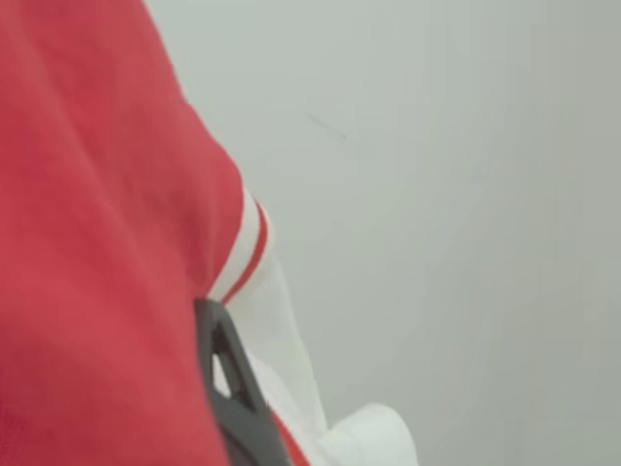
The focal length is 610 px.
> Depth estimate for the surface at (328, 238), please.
approximately 44.8 centimeters
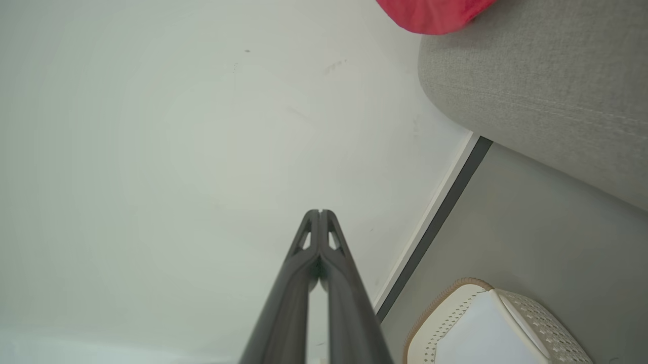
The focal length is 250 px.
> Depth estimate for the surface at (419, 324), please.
approximately 53.0 centimeters
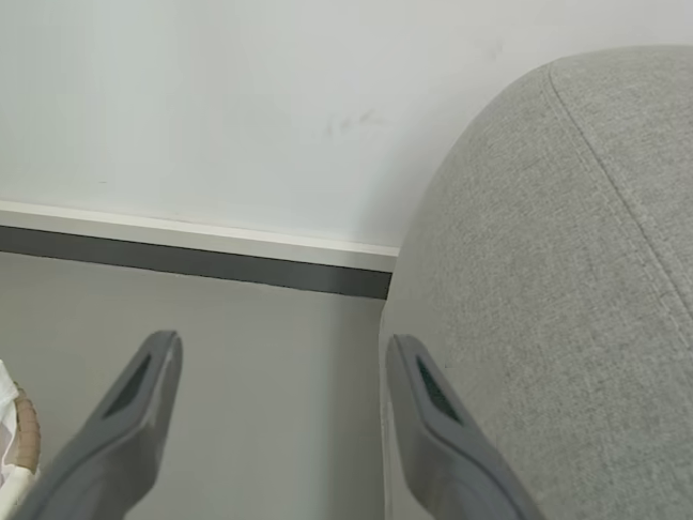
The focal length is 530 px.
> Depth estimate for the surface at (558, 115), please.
approximately 25.2 centimeters
